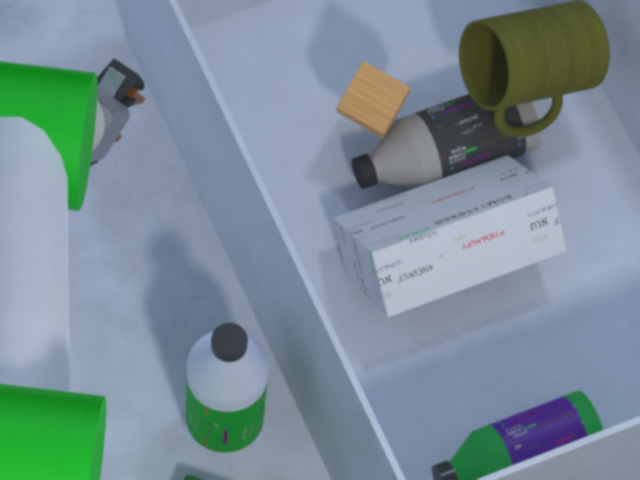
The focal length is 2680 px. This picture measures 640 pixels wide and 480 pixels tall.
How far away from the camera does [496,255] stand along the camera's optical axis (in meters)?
2.35

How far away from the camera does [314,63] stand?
2.52 metres

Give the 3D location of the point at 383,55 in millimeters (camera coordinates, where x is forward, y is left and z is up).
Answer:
(2528, -60, 174)

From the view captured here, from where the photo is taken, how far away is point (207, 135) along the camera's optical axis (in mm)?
2328

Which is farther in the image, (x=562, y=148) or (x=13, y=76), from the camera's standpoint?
(x=562, y=148)

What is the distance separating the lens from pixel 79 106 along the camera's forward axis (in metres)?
1.90

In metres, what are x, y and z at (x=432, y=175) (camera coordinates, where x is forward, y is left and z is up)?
(2.417, -0.101, 0.058)

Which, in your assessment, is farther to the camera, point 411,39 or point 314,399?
point 411,39

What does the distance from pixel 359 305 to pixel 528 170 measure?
193 mm

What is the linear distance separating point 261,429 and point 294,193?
24.2 cm

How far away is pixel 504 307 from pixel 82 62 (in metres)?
0.46

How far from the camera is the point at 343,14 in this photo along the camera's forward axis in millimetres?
2546

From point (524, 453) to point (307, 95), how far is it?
0.43 m

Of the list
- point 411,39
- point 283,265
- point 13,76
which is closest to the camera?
point 13,76

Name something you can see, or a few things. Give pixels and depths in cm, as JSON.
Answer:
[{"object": "bottle", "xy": [443, 144], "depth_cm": 241.1}, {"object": "box", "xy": [450, 235], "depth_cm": 232.4}]

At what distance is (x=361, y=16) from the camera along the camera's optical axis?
8.354ft

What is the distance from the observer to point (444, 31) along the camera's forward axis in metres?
2.54

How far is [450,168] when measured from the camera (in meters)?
2.42
